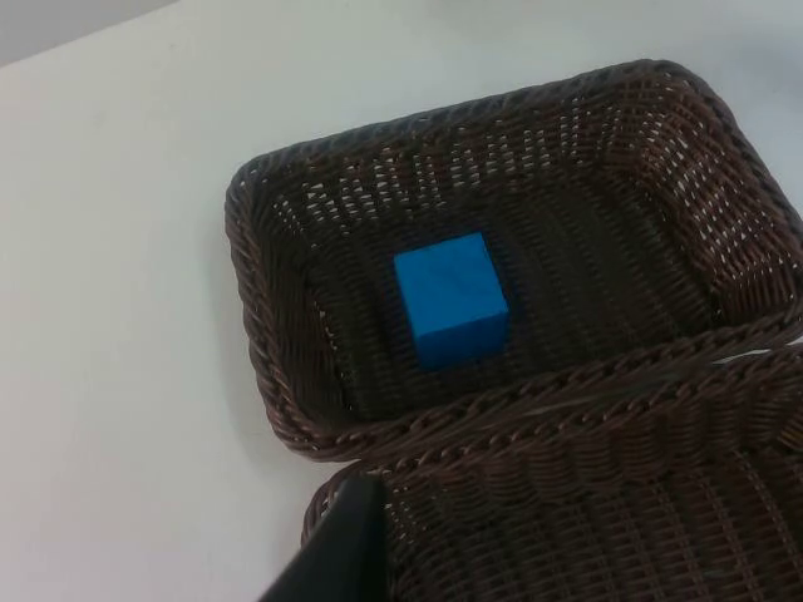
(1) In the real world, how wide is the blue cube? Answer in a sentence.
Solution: A gripper closing on the blue cube needs an opening of about 2.0 inches.
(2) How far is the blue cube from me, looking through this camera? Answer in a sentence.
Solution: From where the picture was taken, the blue cube is about 15.6 inches away.
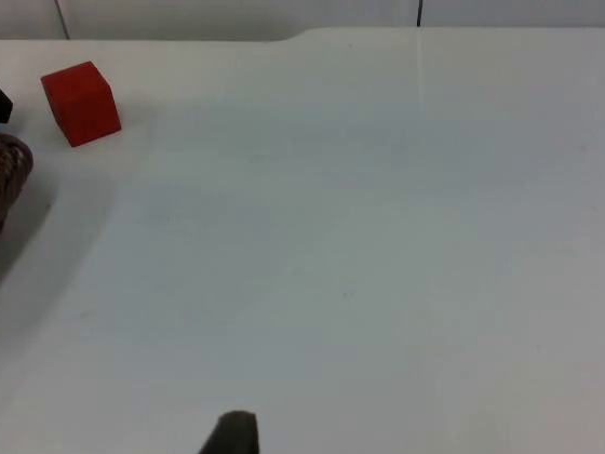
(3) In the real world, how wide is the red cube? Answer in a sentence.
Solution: A gripper closing on the red cube needs an opening of about 2.1 inches.
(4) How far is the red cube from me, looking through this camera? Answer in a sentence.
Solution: From where the picture was taken, the red cube is about 22.9 inches away.
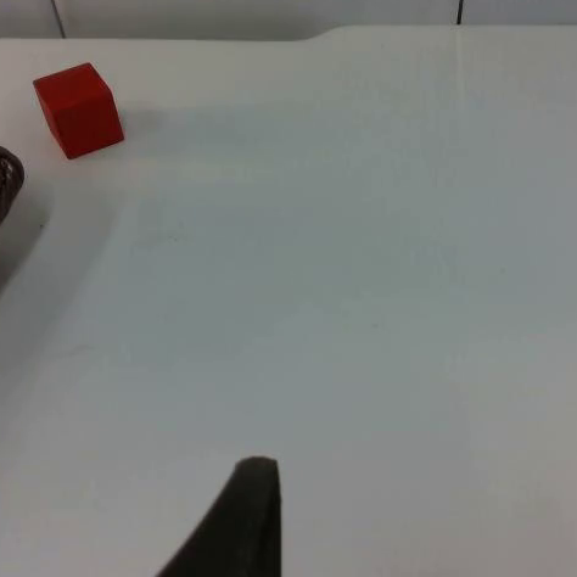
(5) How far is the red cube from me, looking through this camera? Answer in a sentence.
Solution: From where the picture was taken, the red cube is about 22.8 inches away.
